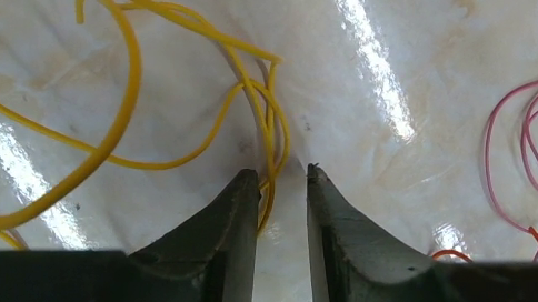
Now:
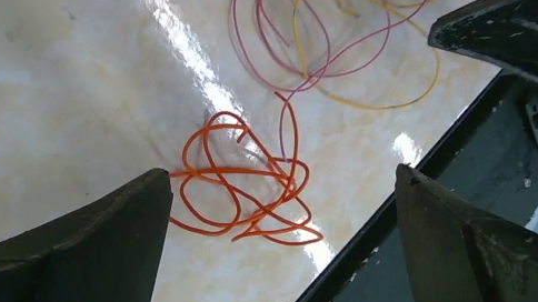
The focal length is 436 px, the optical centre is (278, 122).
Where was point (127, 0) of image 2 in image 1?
[371, 110]
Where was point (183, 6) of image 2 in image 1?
[435, 118]
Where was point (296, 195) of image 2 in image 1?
out of view
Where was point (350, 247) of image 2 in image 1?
out of view
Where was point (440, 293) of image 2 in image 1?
on the gripper
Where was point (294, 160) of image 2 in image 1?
out of view
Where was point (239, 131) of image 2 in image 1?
hidden
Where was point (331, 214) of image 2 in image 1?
out of view
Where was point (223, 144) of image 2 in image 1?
hidden
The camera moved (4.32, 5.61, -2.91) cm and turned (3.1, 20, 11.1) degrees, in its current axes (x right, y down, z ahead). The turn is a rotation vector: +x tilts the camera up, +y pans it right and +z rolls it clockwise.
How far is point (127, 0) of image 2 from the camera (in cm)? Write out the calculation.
Same point in image 1: (371, 110)
Lens distortion: small
Corrected for the turn = (371, 110) rotated by (-3.1, -20, -11.1) degrees = (216, 131)
Disparity in y = 131 − 0 = 131 px
Pixels from centre = 131 − 122 = 9 px
Depth = (focal length × move down − pixels from centre × move ahead) ÷ disparity = (436 × 5.61 − 9 × (-2.91)) ÷ 131 = (2445.96 − (-26.19)) ÷ 131 = 2472.15 ÷ 131 = 18.9 cm
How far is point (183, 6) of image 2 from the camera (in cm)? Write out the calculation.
Same point in image 1: (435, 118)
Lens distortion: small
Corrected for the turn = (435, 118) rotated by (-3.1, -20, -11.1) degrees = (276, 127)
Disparity in y = 127 − 6 = 121 px
Pixels from centre = 127 − 122 = 5 px
Depth = (focal length × move down − pixels from centre × move ahead) ÷ disparity = (436 × 5.61 − 5 × (-2.91)) ÷ 121 = (2445.96 − (-14.55)) ÷ 121 = 2460.51 ÷ 121 = 20.3 cm
